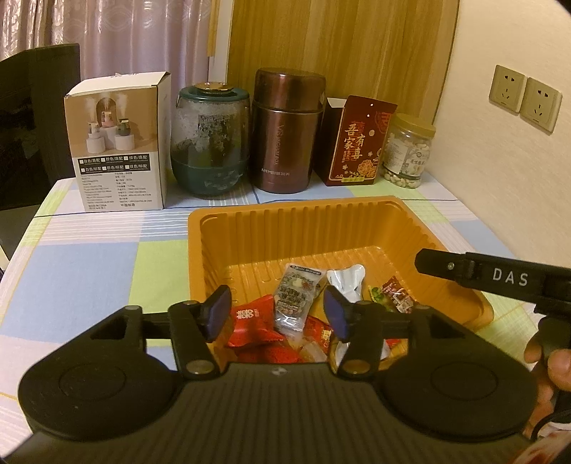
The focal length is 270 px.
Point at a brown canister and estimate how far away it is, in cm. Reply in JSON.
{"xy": [288, 97], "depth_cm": 35.6}
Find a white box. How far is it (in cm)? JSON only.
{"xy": [96, 105], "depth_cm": 24.7}
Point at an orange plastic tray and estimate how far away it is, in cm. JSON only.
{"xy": [238, 247], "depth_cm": 29.9}
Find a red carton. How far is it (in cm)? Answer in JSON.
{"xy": [355, 123], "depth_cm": 40.8}
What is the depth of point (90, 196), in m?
0.319
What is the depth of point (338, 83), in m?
0.449
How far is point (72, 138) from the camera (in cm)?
26.0
